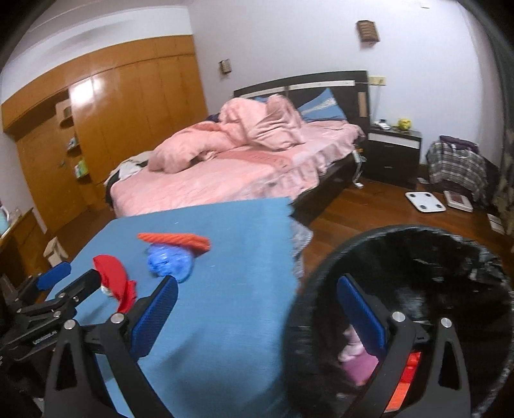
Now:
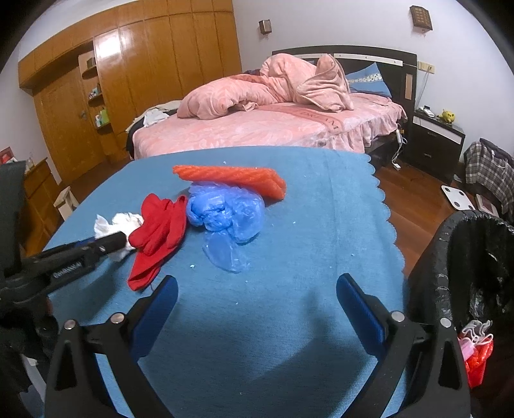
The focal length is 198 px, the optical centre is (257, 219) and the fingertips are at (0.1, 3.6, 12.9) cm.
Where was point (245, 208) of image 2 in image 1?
[178, 260]
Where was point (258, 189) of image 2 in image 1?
[189, 247]
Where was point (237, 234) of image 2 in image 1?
[175, 276]
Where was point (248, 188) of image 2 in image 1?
[182, 246]
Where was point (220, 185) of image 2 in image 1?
[166, 245]
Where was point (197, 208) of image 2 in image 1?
[153, 261]
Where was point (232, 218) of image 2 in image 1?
[171, 267]
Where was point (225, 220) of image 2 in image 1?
[167, 268]
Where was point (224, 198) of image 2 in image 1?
[167, 255]
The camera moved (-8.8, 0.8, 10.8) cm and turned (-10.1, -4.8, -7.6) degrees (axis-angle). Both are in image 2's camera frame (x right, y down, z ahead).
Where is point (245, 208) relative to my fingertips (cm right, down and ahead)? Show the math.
Same point in image 1: (178, 260)
Lens distortion: too large to triangulate
Estimated depth ≈ 18.3 cm
Right of the camera = (x - centre x) · depth / focal length = (245 - 257) · 18.3 / 198 = -1.1 cm
Down from the camera = (y - centre y) · depth / focal length = (208 - 219) · 18.3 / 198 = -1.0 cm
Offset = (right, down, depth) - fingertips = (-1.1, -1.0, 18.3) - (0.1, 3.6, 12.9) = (-1.2, -4.6, 5.4) cm
Would closing now pinch that exact spot? no
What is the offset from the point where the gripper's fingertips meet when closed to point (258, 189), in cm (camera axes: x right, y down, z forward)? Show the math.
Same point in image 1: (189, 247)
Lens distortion: too large to triangulate
Estimated depth ≈ 20.1 cm
Right of the camera = (x - centre x) · depth / focal length = (258 - 257) · 20.1 / 198 = 0.1 cm
Down from the camera = (y - centre y) · depth / focal length = (189 - 219) · 20.1 / 198 = -3.0 cm
Offset = (right, down, depth) - fingertips = (0.1, -3.0, 20.1) - (0.1, 3.6, 12.9) = (0.0, -6.6, 7.2) cm
Would closing now pinch that exact spot? no
